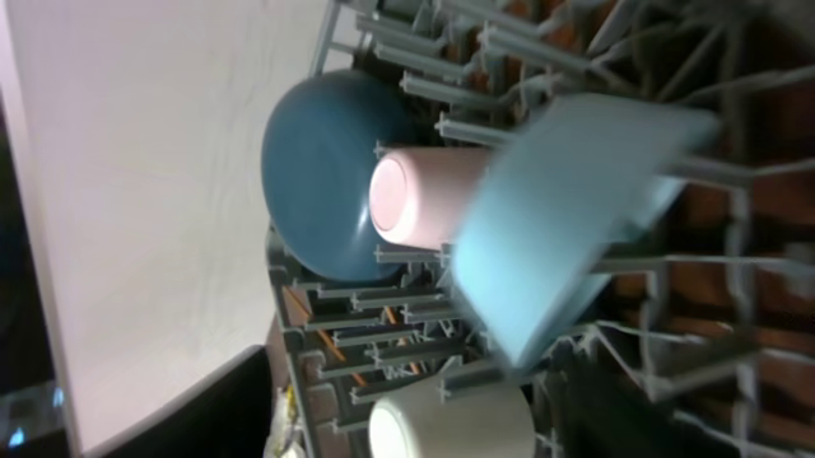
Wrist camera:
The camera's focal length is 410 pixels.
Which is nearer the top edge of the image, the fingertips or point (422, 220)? Point (422, 220).
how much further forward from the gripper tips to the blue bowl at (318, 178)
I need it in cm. 25.9 cm.
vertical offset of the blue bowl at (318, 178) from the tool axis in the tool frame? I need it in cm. 3.5 cm down.
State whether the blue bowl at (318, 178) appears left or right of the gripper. Left.
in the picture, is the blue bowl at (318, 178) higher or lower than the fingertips Higher.
